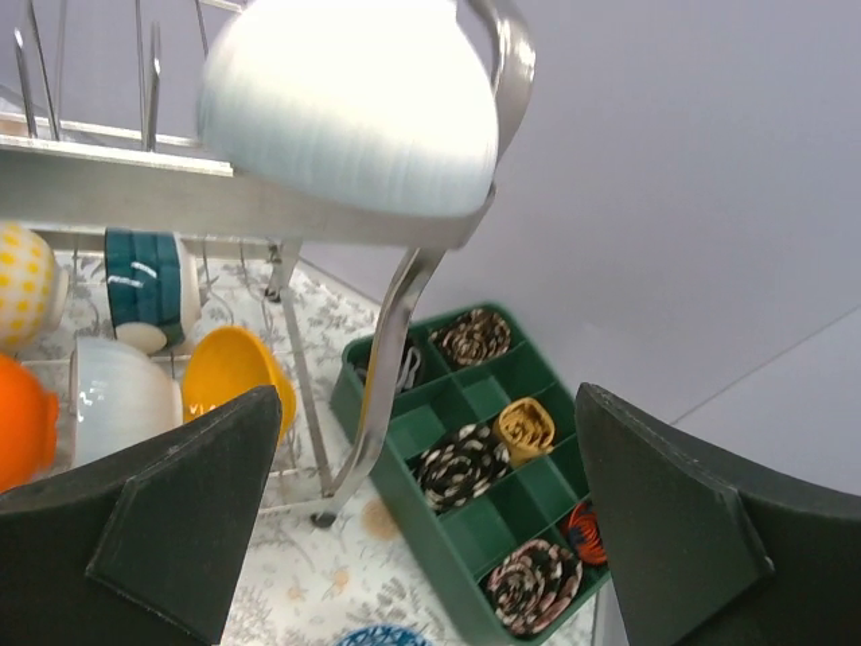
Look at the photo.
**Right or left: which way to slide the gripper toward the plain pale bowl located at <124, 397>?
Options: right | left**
left

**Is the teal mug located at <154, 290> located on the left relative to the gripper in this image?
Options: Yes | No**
Yes

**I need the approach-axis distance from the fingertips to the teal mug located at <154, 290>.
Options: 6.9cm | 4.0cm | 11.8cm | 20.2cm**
20.2cm

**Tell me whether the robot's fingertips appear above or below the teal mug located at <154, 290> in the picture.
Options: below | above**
below

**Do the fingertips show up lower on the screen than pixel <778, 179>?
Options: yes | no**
yes

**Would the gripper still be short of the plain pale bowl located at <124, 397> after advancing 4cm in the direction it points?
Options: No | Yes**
Yes

